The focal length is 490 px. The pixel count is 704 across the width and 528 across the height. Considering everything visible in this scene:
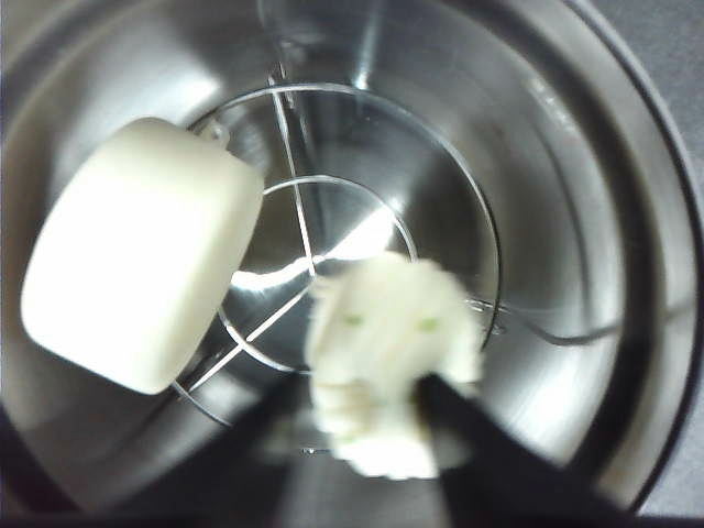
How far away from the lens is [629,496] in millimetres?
111

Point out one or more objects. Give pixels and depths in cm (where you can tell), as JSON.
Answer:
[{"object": "ridged bun", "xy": [391, 364], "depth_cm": 10.9}, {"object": "wire rack", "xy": [331, 253]}, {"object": "smooth bun", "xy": [138, 253], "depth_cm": 9.9}]

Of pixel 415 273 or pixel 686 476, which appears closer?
pixel 415 273

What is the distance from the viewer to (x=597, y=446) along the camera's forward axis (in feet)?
0.414

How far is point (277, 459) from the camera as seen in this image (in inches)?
3.66

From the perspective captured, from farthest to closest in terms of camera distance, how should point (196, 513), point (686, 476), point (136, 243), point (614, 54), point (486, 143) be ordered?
point (686, 476), point (486, 143), point (614, 54), point (136, 243), point (196, 513)

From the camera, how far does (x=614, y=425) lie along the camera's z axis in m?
0.125

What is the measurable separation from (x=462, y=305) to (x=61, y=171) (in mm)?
96

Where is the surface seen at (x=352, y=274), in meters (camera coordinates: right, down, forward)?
(-0.002, 0.003, 0.120)

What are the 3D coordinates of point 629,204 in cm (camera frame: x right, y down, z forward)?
(7.2, -1.6, 13.4)

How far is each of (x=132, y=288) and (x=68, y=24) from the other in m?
0.053

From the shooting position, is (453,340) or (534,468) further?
(453,340)

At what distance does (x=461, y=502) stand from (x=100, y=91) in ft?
0.369

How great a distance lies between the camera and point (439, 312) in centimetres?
11.4

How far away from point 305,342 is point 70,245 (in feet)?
0.258

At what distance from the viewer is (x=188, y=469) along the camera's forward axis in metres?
0.078

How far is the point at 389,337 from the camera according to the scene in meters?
0.110

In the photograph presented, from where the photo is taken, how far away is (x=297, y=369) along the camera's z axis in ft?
0.530
